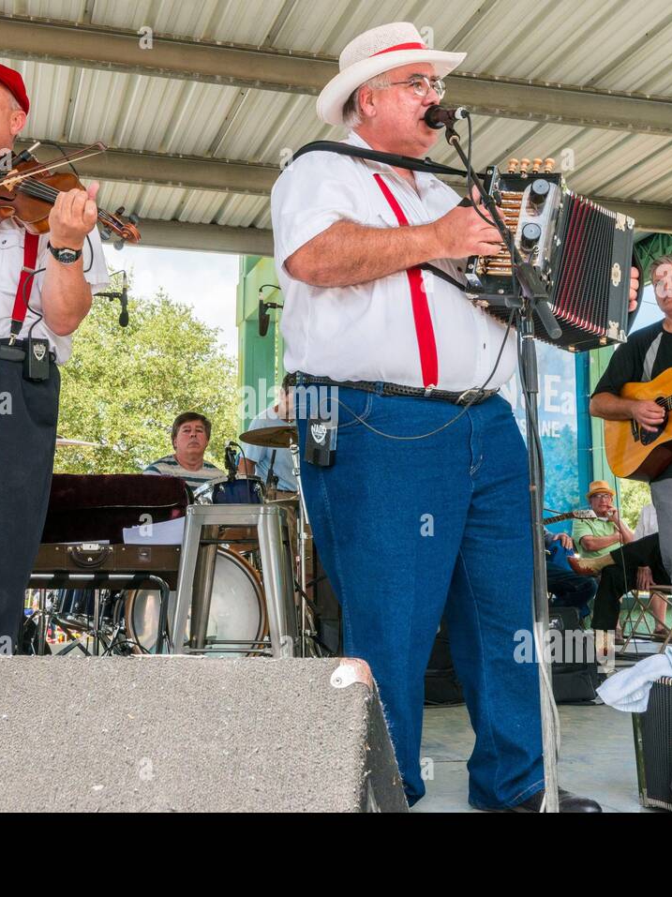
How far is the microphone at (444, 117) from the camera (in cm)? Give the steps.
Edge pixels: (423, 117), (469, 117)
Real size parallel to the image plane: about 10.7 cm
Size in the image = 469 - 423 = 46 px
Focal length: about 990 px
Depth = focal length * real size / size in the image = 990 * 10.7 / 46 = 230.3 cm
